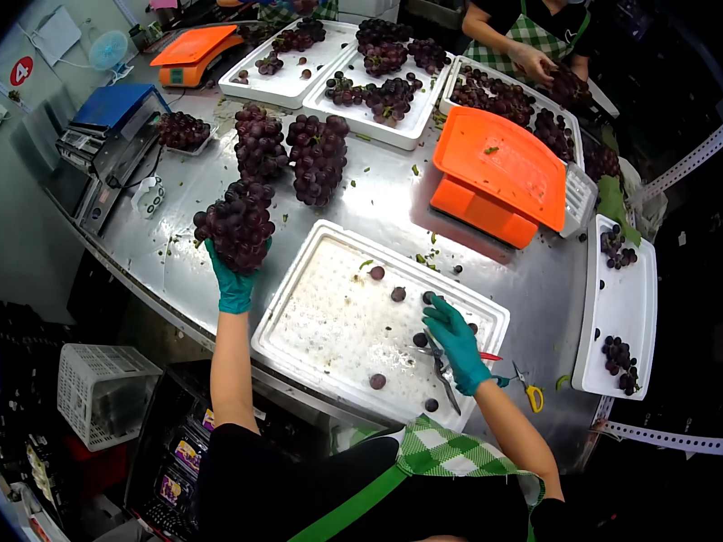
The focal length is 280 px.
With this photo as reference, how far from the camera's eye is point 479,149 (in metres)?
0.495

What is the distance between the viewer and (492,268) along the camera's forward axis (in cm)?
56.1

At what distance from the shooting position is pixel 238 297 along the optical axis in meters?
0.429

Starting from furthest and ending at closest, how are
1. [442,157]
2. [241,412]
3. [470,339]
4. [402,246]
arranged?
[402,246] → [442,157] → [470,339] → [241,412]

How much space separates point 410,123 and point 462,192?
0.254 m

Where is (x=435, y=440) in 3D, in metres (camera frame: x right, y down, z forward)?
(0.078, 0.175, 0.241)

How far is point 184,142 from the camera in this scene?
58.0 centimetres

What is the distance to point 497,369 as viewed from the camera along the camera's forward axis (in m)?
0.502

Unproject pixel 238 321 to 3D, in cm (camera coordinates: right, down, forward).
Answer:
(-20.1, 8.2, 41.9)

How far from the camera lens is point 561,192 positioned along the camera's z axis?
1.593 feet

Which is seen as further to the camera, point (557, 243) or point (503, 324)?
point (557, 243)

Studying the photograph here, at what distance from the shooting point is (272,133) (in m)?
0.498

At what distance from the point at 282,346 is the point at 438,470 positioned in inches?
14.43

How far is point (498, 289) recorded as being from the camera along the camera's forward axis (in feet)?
1.810

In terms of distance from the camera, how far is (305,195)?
495mm

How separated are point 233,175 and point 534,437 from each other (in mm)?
787

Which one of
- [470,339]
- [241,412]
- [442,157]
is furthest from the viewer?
[442,157]

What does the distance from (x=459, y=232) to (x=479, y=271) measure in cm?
9.4

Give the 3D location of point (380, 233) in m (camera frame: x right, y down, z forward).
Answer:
(0.040, -0.077, 0.565)

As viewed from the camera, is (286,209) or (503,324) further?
(286,209)

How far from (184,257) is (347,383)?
456mm

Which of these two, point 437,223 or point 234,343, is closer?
point 234,343

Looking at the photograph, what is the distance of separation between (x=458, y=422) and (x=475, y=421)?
0.034 m
